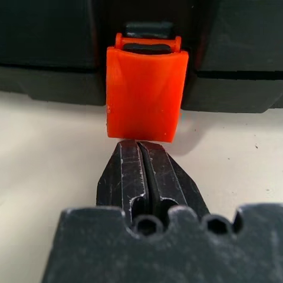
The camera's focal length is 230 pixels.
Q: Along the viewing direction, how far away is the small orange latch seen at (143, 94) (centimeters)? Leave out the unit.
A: 7.9
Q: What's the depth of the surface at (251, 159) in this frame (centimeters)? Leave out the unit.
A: 11.0
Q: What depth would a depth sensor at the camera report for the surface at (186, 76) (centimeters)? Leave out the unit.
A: 9.1
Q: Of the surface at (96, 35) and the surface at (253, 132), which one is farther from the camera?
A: surface at (253, 132)
